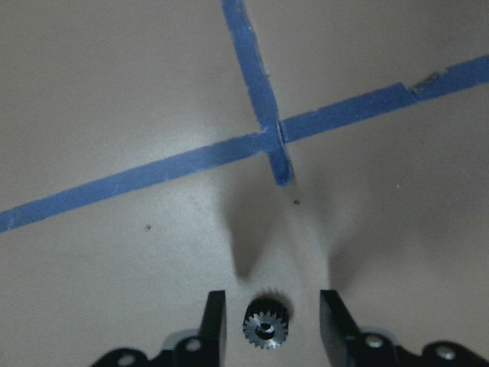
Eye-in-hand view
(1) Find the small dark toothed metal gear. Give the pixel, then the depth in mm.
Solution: (x=265, y=325), 171 mm
